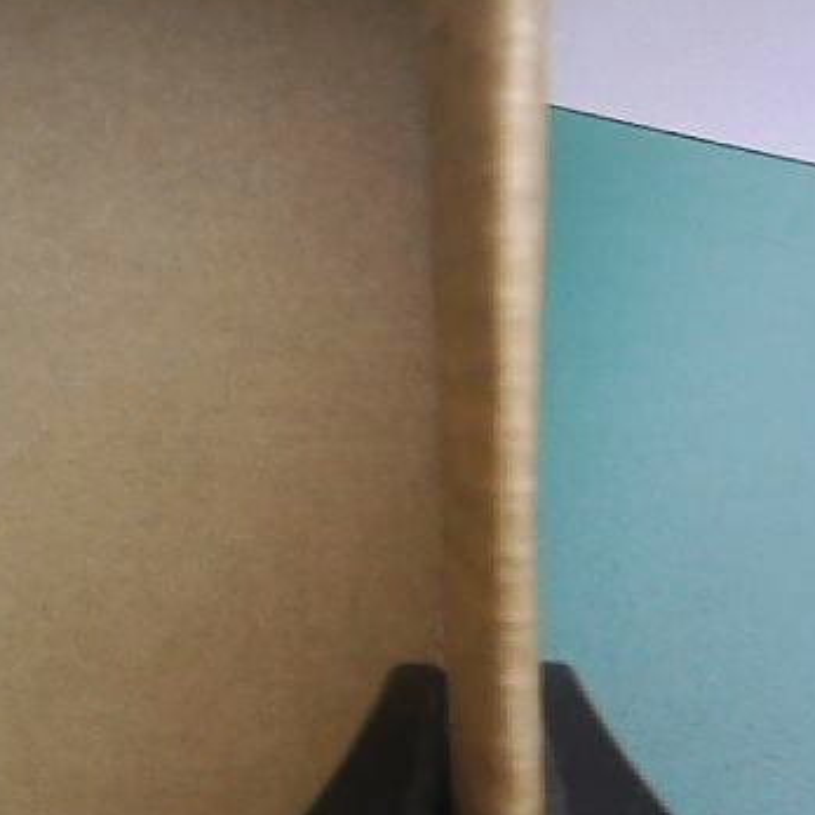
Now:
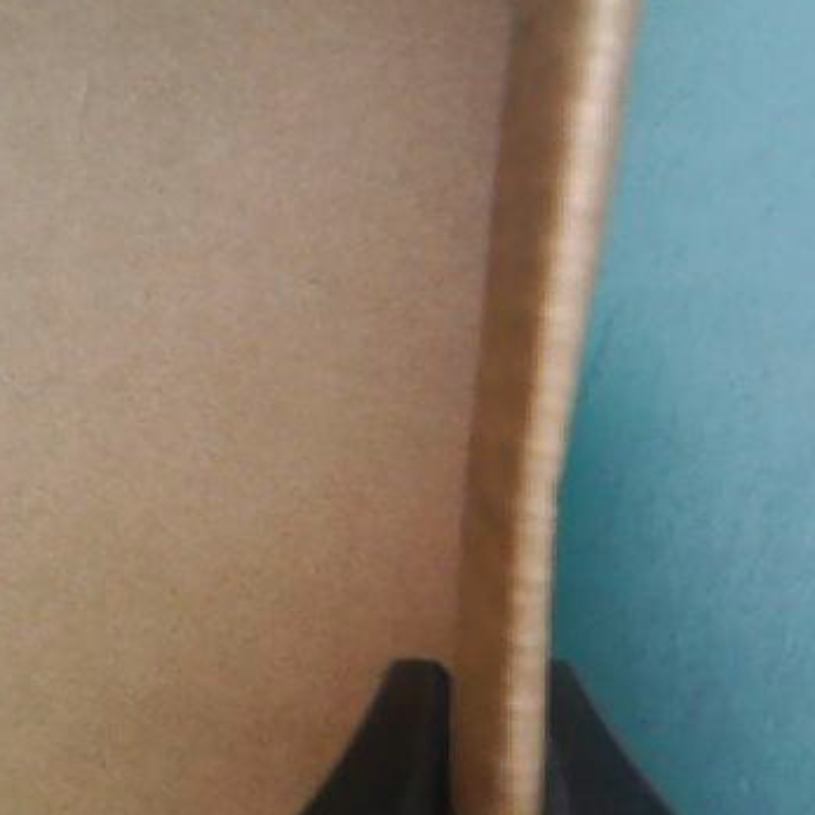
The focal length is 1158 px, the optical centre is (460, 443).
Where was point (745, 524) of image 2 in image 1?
hidden
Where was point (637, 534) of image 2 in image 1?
hidden
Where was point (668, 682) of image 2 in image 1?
out of view
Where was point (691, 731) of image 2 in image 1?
out of view
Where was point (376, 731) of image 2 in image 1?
on the gripper
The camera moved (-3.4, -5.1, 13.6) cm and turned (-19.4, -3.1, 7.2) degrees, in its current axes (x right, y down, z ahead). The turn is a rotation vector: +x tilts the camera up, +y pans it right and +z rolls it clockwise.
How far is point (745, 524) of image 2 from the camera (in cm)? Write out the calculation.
Match in image 1: hidden, so can't triangulate
Depth by eye ≈ 30.5 cm
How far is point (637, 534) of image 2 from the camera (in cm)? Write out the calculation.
Match in image 1: hidden, so can't triangulate
Depth by eye ≈ 30.8 cm
